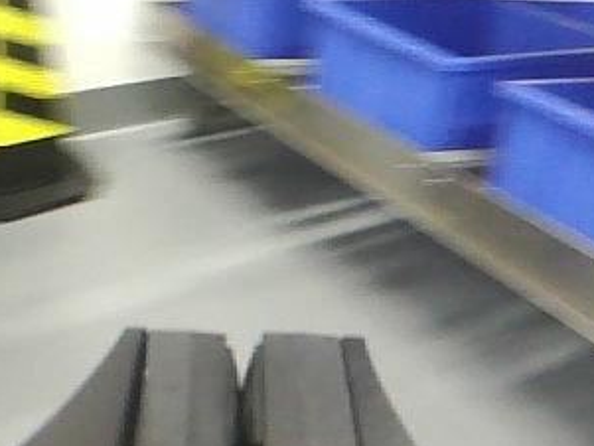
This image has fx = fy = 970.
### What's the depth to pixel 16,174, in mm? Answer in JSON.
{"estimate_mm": 2050}

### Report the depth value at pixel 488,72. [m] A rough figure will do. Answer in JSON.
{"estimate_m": 1.52}

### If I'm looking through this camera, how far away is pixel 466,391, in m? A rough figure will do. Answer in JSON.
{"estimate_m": 1.60}

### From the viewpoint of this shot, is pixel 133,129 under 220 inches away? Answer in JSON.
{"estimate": true}

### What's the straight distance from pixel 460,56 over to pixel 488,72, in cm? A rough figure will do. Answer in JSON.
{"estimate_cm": 46}

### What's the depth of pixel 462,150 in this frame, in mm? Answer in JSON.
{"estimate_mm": 1554}

